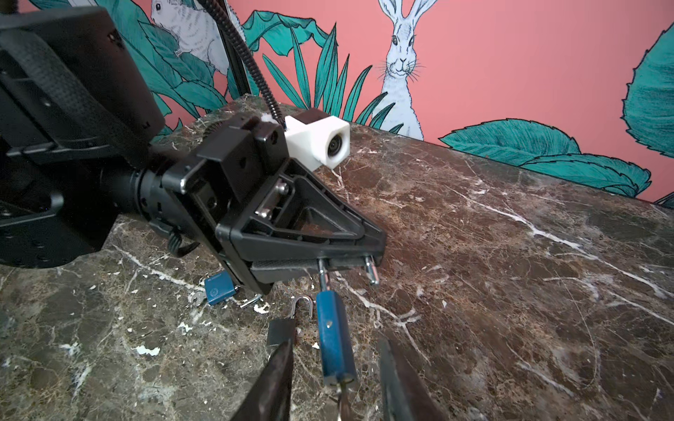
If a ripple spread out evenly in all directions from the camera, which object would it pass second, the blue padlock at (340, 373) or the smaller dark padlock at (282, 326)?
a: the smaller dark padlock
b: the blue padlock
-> a
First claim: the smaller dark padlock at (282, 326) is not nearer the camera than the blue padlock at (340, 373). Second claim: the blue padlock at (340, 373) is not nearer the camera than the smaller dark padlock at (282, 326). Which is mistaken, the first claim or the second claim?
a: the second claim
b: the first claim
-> a
